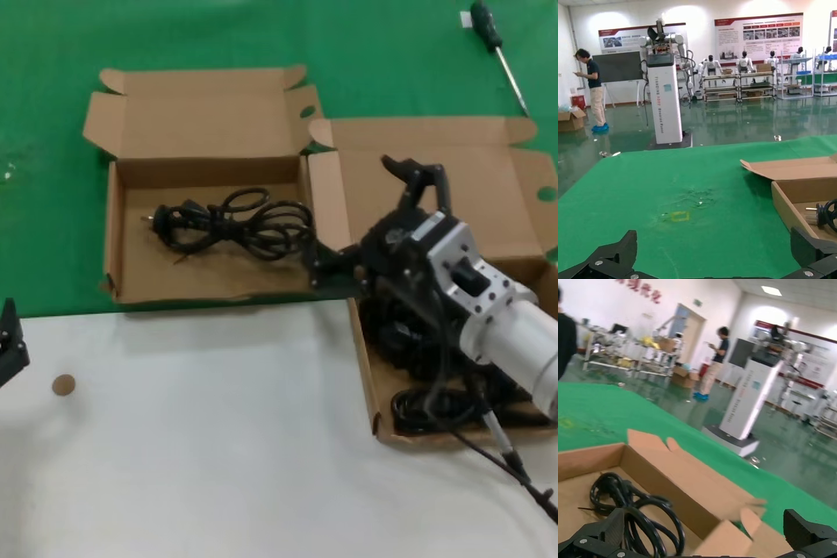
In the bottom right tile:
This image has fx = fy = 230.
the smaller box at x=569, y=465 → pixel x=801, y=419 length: 656 centimeters
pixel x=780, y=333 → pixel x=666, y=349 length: 336 centimeters
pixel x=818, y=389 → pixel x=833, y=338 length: 128 centimeters
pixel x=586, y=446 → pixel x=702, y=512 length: 29 centimeters
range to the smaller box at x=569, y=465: 36 centimeters
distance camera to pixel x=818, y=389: 600 centimeters
